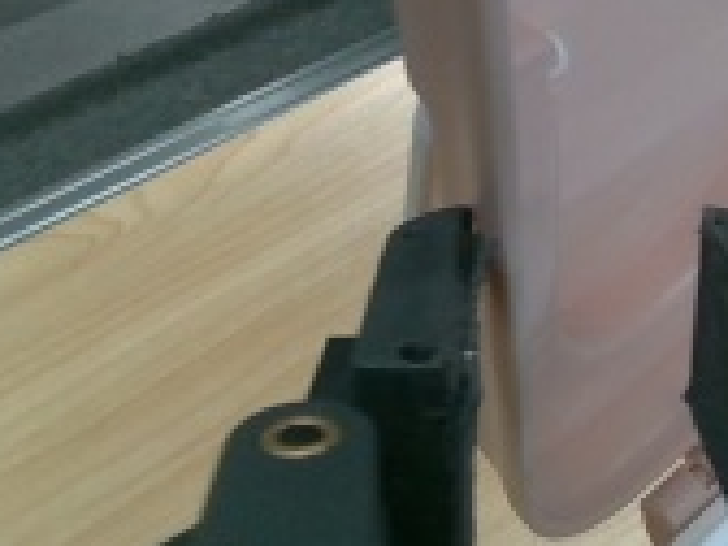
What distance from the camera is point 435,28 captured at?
90 mm

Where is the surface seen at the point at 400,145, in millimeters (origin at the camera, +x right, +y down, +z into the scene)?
(18, -57, 422)

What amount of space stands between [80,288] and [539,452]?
0.27 metres

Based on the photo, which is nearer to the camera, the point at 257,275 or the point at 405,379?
the point at 405,379

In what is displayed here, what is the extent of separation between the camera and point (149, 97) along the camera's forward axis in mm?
1418

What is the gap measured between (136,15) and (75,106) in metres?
0.22

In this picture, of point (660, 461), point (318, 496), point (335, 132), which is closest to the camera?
point (318, 496)

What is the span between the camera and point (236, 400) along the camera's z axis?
34.1cm

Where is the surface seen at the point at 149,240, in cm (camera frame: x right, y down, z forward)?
(-8.6, -1.4, 39.8)

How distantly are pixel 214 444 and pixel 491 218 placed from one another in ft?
0.81

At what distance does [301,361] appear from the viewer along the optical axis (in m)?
0.35

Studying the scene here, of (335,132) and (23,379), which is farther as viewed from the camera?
(335,132)

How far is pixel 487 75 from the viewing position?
88mm

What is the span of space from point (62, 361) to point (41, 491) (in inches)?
2.07

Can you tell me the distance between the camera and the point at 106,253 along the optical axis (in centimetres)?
39.5

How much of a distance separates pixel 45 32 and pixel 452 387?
1.60m

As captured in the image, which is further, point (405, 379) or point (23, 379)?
point (23, 379)

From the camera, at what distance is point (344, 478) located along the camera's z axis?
0.07 metres

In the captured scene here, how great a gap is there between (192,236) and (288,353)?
7.5 cm

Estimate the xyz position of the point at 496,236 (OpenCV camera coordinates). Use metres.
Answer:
(0.014, -0.004, 0.101)

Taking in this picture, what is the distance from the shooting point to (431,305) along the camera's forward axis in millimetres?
83

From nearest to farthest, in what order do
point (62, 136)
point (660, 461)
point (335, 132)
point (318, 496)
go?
point (318, 496)
point (660, 461)
point (335, 132)
point (62, 136)

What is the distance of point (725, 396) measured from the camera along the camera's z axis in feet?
0.29
